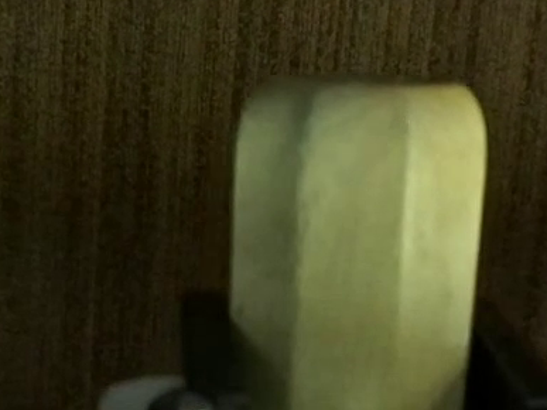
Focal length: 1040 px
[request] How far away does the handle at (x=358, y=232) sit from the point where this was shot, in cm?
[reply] 13.4 centimetres
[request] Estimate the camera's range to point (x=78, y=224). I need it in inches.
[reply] 38.5 inches
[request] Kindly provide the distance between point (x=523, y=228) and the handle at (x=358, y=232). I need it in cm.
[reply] 92.3 centimetres
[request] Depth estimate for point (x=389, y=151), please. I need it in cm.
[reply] 13.2 centimetres
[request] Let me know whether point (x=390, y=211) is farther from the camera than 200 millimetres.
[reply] no
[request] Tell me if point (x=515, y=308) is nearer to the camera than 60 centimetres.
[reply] no
